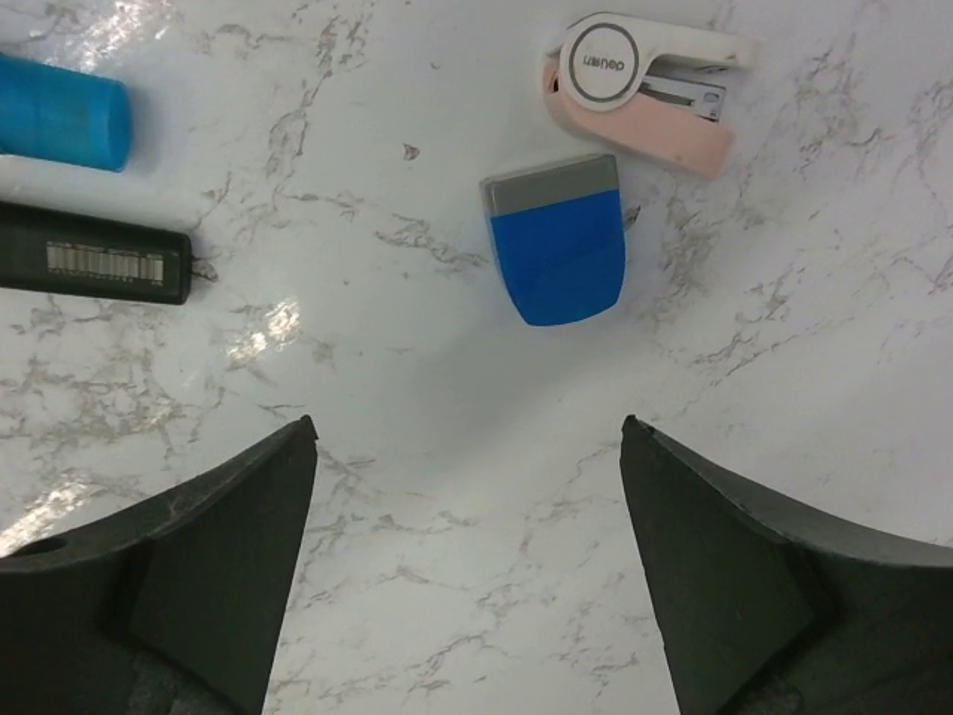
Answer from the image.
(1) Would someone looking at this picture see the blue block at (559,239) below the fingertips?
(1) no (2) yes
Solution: 1
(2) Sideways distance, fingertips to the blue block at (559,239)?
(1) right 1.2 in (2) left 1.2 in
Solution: 1
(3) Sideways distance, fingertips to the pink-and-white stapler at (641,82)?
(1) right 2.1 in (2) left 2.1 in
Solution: 1
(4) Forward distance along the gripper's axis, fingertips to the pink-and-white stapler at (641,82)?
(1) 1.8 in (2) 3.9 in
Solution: 2
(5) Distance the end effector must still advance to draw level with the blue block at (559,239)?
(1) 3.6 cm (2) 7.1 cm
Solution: 2
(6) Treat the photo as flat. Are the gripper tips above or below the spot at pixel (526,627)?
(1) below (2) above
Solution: 2
